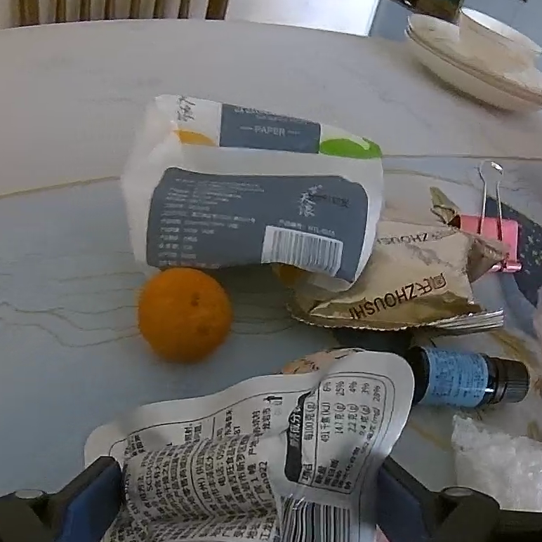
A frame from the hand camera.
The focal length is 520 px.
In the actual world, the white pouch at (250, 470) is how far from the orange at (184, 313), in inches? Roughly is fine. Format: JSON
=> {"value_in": 3}
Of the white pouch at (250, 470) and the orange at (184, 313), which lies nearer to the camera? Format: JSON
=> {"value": "white pouch"}
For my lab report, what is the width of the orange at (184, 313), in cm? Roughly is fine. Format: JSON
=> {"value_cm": 4}
